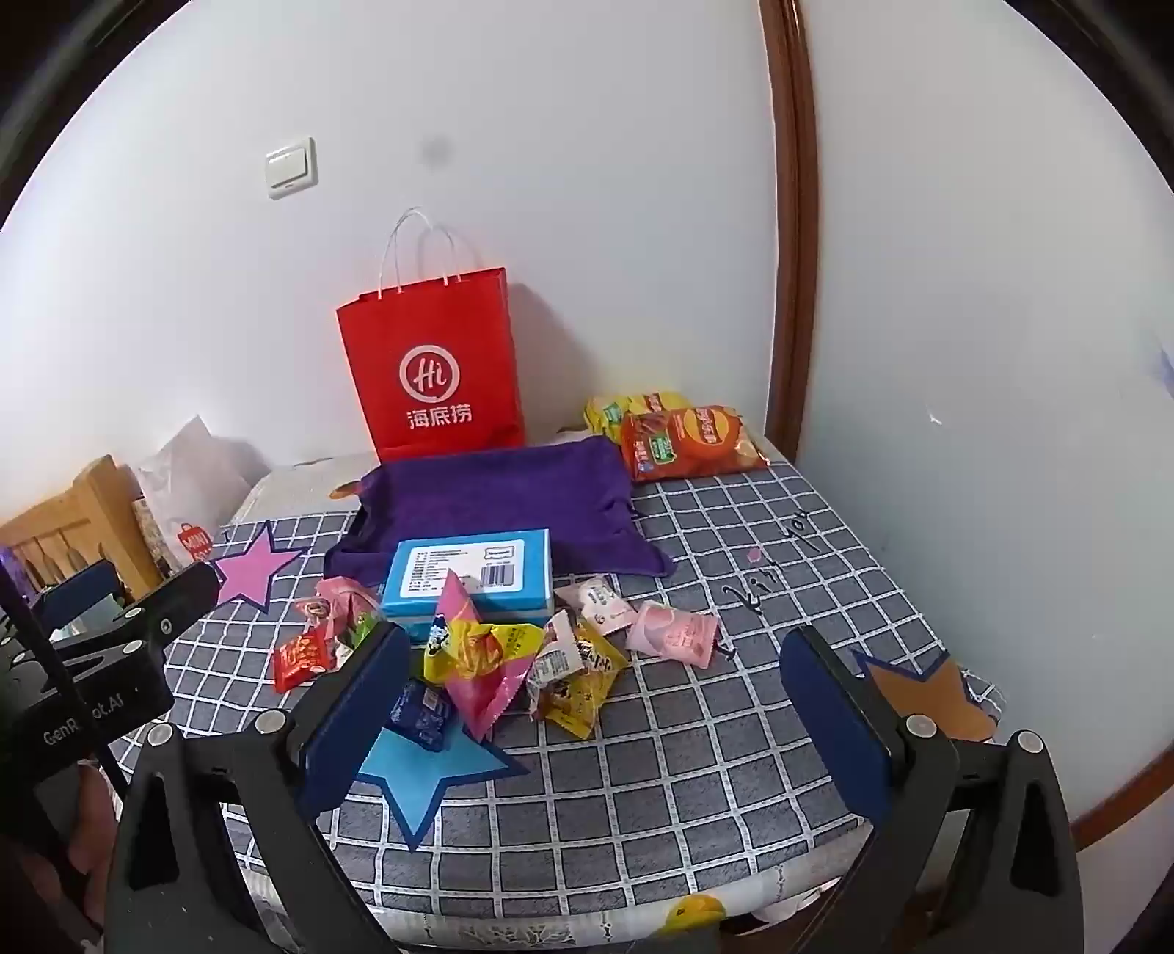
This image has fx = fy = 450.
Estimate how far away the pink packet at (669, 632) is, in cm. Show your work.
Actual size ≈ 7.3 cm
Edge pixels: (633, 623), (713, 643)
Size in the image = sqrt((713 - 633)^2 + (643 - 623)^2) = 82 px
Distance from the camera = focal length * actual size / size in the image = 450 * 7.3 / 82 = 40.1 cm
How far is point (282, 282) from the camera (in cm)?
53.4
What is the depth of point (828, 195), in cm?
52.5
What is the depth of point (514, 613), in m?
0.38
